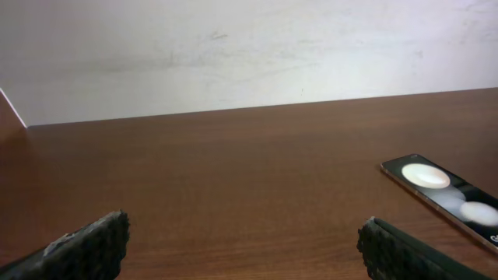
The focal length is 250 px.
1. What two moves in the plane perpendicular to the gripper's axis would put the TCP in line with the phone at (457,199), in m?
right by 0.252 metres and down by 0.125 metres
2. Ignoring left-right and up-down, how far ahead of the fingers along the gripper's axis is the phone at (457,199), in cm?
approx. 17.0 centimetres
